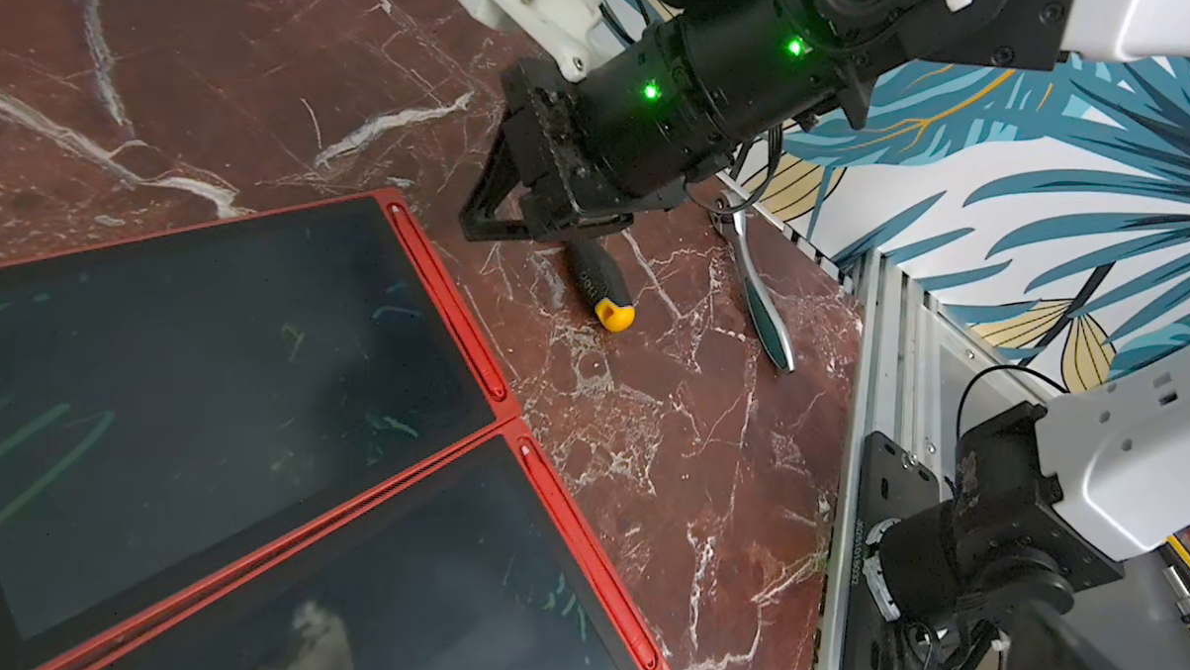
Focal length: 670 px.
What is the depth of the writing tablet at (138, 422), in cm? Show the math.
Actual span ≈ 14.2 cm
Opposite edges: (57, 255), (215, 582)
Span in pixels = √((215 - 57)² + (582 - 255)²) = 363 px
Depth = focal length · actual span / span in pixels = 670 · 14.2 / 363 = 26.2 cm
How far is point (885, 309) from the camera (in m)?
0.628
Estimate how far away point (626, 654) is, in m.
0.321
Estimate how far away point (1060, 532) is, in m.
0.328
